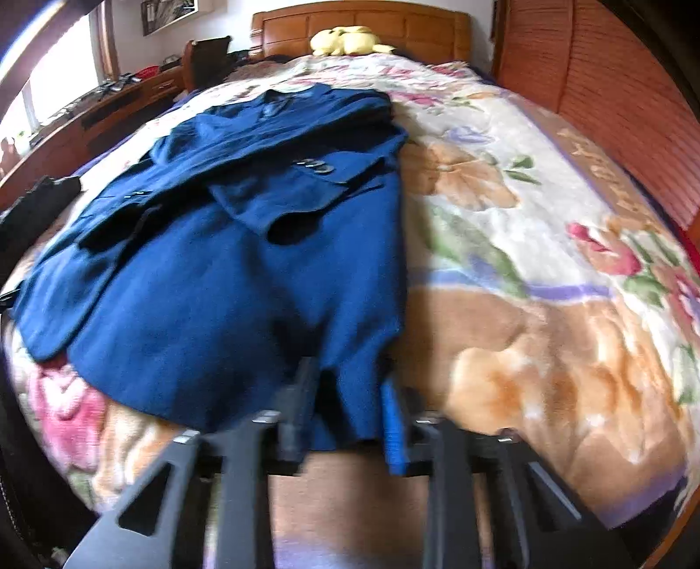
- Estimate the distance between the camera and the spot at pixel <281, 282>. Answer in a sentence.
- It's 0.142 m away.
- Where along the depth axis is the floral blanket at pixel <502, 244>, counting from the camera? Tell me briefly.
- 0.182 m, roughly.
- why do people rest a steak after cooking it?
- Resting lets the juices settle back into the meat so less runs out when you cut it.
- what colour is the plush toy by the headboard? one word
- Yellow
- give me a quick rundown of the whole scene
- A garment is laid out on a bed in a bedroom, with the gripper's two jaws at the near edge of it. There's a wooden headboard with a plush toy at the far end and reddish wood panelling on the right. A cluttered wooden desk runs along the left by a bright window.
- Of the spot at pixel <527, 323> and the spot at pixel <213, 173>, which one is farther from the camera? Tell me briefly.
- Farther: the spot at pixel <213, 173>
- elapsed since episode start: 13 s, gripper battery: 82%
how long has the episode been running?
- It's been running for 13 seconds.
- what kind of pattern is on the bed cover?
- It has large printed flowers with green leaves on a pale background.
- Could you estimate how far the spot at pixel <259, 278> is from the camera? Tell me briefly.
- Depth: 0.140 m.
